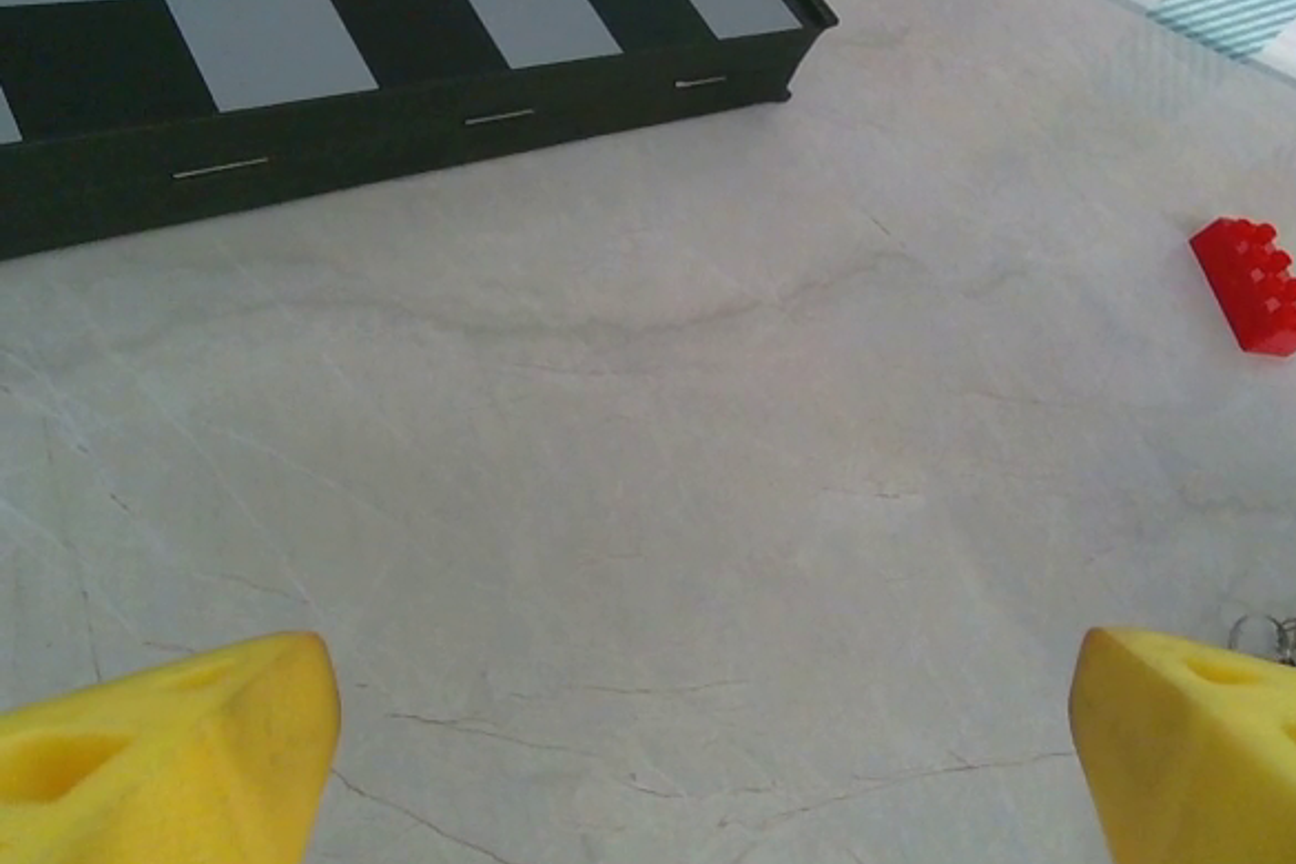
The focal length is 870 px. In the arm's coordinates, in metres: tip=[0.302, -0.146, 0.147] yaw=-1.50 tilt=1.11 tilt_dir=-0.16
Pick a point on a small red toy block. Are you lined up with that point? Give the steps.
Small red toy block: pixel (1272, 320)
Spot straight below the gripper: (465, 819)
Offset right in the picture: about 0.323 m
Offset up in the picture: about 0.205 m
Picture right, in the arm's axes = (cos(yaw), sin(yaw)) = (cos(-1.50), sin(-1.50)) = (0.071, -0.997)
Picture up, in the arm's axes = (-sin(yaw), cos(yaw)) = (0.997, 0.071)
Move = offset right * picture right + offset up * picture up = 0.323 * (0.071, -0.997) + 0.205 * (0.997, 0.071) = (0.227, -0.307) m
Target = tip + move = (0.302, -0.146) + (0.227, -0.307) = (0.529, -0.453) m
Distance to move = sqrt(0.227^2 + (-0.307)^2) = 0.382 m
Lined up (within 0.02 m)? 0.382 >= 0.02, so no
